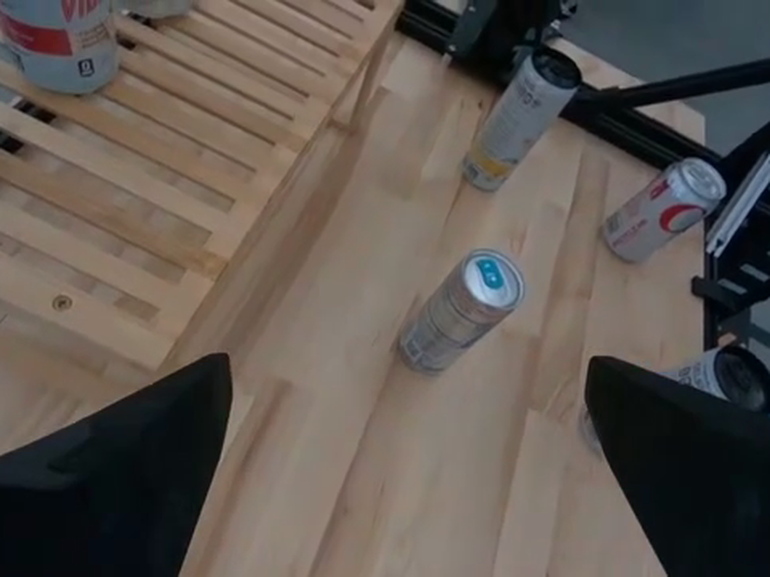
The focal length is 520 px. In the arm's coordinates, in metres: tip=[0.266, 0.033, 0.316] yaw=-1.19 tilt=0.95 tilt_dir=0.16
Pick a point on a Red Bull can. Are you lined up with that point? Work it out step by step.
Red Bull can: at (58, 31)
Where the gripper would land if lowered straight down: (260, 553)
Error right in the picture: about -0.151 m
Error up in the picture: about 0.213 m
Picture right, in the arm's axes = (cos(yaw), sin(yaw)) = (cos(-1.19), sin(-1.19)) = (0.372, -0.928)
Picture up, in the arm's axes = (-sin(yaw), cos(yaw)) = (0.928, 0.372)
Move = error right * picture right + error up * picture up = -0.151 * (0.372, -0.928) + 0.213 * (0.928, 0.372) = (0.141, 0.219) m
Target = tip + move = (0.266, 0.033) + (0.141, 0.219) = (0.407, 0.252) m
Length of the move = sqrt(0.141^2 + 0.219^2) = 0.260 m
Lined up (within 0.02 m)? 0.260 >= 0.02, so no
